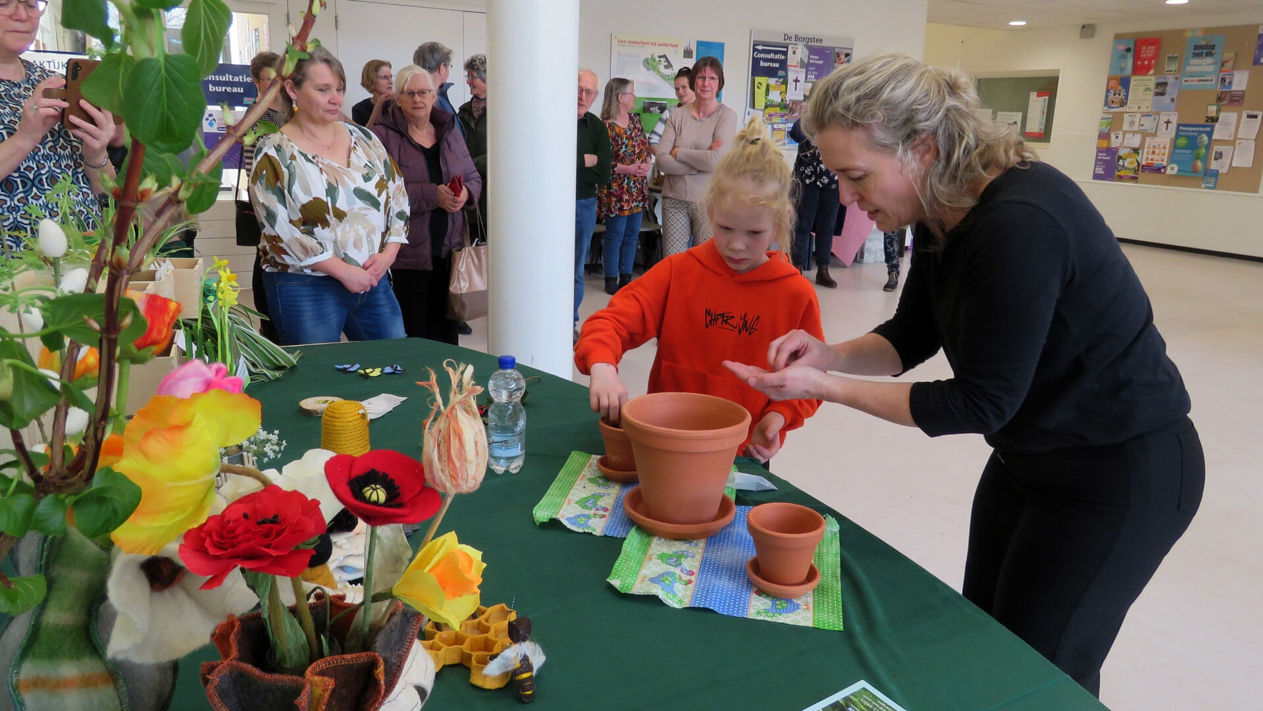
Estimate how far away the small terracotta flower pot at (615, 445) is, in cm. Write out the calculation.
Edge pixels: (604, 418), (613, 469)
Physical span ≈ 8.2 cm
Span in the image = √((613 − 604)² + (469 − 418)²) = 52 px
Focal length ≈ 840 px
Depth = focal length × physical span / span in the image = 840 × 8.2 / 52 = 132.5 cm
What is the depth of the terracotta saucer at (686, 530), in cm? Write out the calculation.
Edge pixels: (623, 505), (734, 515)
Physical span ≈ 15.4 cm
Span in the image = √((734 − 623)² + (515 − 505)²) = 111 px
Depth = focal length × physical span / span in the image = 840 × 15.4 / 111 = 116.5 cm
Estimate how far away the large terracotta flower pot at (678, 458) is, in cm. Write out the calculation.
Edge pixels: (685, 392), (685, 523)
Physical span ≈ 17.6 cm
Span in the image = 523 − 392 = 131 px
Depth = focal length × physical span / span in the image = 840 × 17.6 / 131 = 112.9 cm
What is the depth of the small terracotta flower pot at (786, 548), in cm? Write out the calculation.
Edge pixels: (786, 502), (786, 585)
Physical span ≈ 10.2 cm
Span in the image = 585 − 502 = 83 px
Depth = focal length × physical span / span in the image = 840 × 10.2 / 83 = 103.2 cm
